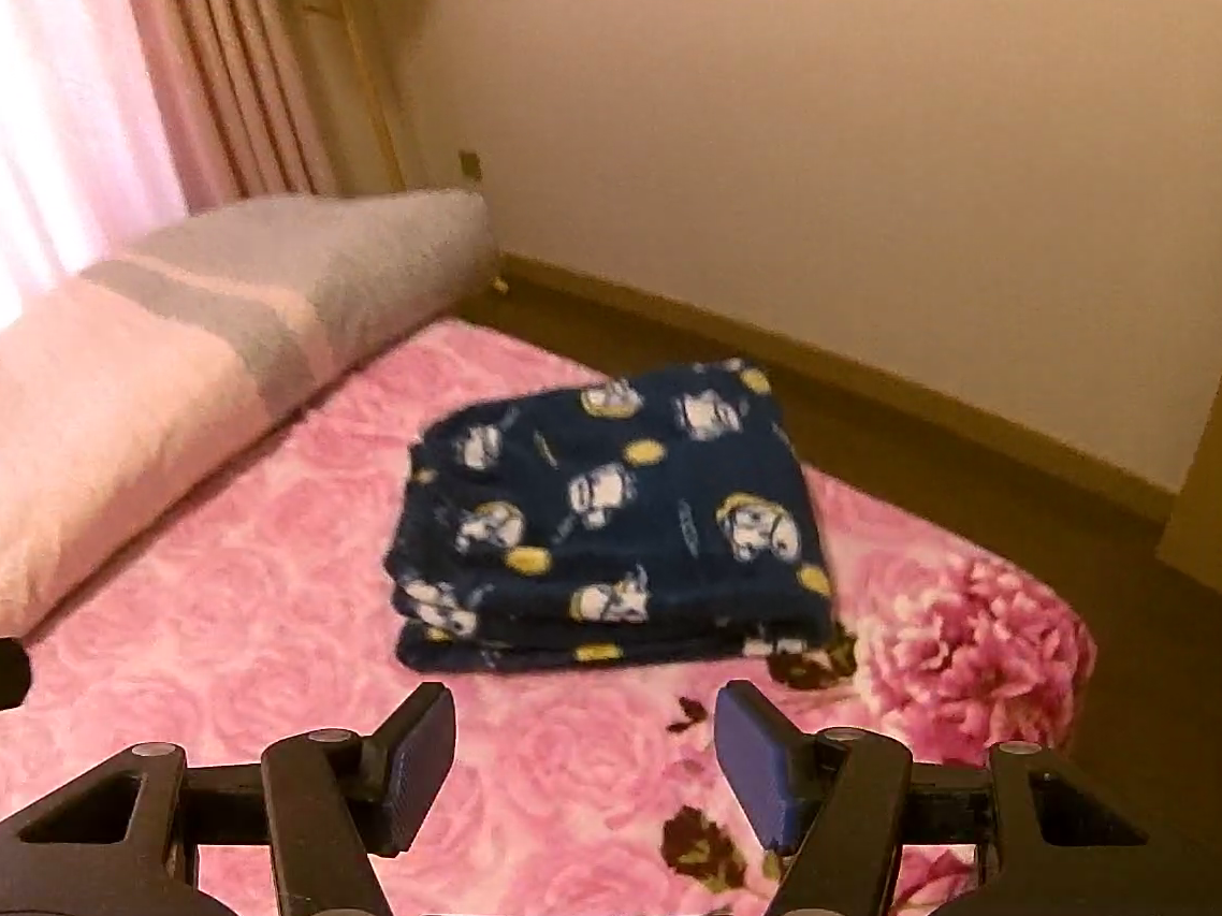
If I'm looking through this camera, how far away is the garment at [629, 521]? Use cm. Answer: 56.1 cm
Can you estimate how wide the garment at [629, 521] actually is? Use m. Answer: 0.300 m
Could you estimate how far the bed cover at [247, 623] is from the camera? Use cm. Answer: 63.2 cm
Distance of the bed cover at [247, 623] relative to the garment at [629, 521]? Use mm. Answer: 332 mm
